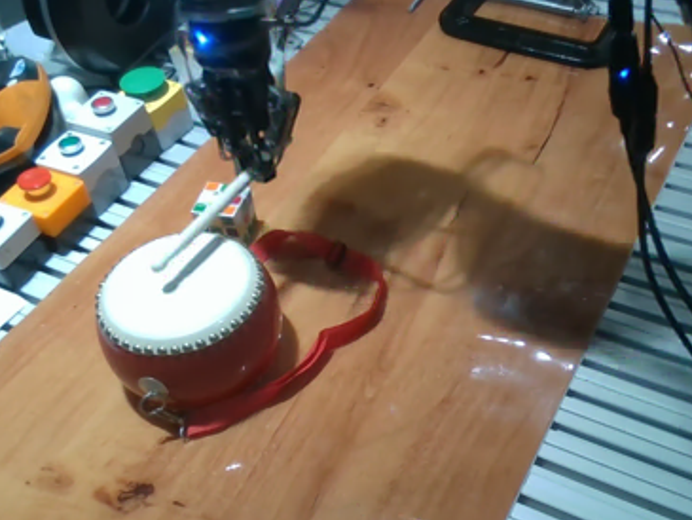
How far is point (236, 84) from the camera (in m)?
0.87
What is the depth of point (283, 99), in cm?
85.3
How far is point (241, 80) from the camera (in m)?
0.86
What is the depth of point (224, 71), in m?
0.84
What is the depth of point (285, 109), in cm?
85.4
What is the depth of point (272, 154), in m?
0.91
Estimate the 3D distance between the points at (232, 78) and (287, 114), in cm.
6.6
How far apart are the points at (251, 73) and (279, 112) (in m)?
0.05
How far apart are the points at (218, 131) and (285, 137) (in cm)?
7.8
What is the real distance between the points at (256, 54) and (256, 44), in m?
0.009
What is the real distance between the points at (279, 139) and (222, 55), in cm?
10.1
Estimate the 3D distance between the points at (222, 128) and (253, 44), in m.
0.11
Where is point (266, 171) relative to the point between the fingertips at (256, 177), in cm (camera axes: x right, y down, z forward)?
1.5, -0.3, -2.2
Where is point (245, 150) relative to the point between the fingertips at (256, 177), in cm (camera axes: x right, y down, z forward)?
-1.1, -2.7, -0.6
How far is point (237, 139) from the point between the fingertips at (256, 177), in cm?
4.5
